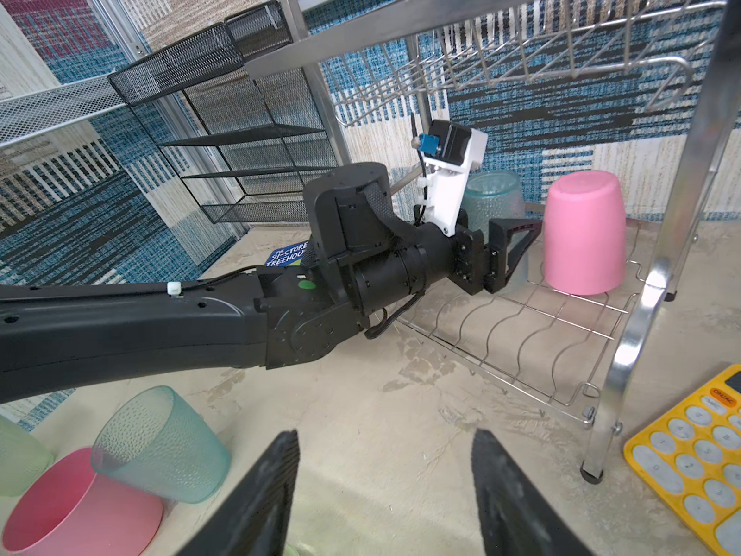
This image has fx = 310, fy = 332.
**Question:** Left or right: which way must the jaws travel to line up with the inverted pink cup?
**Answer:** right

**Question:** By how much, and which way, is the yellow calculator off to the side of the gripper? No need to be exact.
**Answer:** 27 cm right

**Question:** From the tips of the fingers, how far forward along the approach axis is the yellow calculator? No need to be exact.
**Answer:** 9 cm

